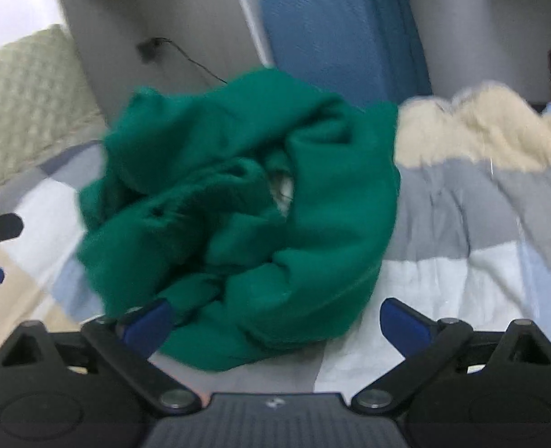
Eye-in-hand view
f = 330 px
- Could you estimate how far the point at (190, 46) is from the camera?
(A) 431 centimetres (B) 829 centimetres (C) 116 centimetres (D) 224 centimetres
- (C) 116 centimetres
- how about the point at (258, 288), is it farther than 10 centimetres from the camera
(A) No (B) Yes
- (B) Yes
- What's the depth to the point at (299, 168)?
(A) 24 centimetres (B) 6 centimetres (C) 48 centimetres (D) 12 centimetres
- (A) 24 centimetres
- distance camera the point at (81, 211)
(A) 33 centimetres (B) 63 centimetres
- (A) 33 centimetres
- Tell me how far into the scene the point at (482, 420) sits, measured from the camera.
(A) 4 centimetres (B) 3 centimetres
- (A) 4 centimetres
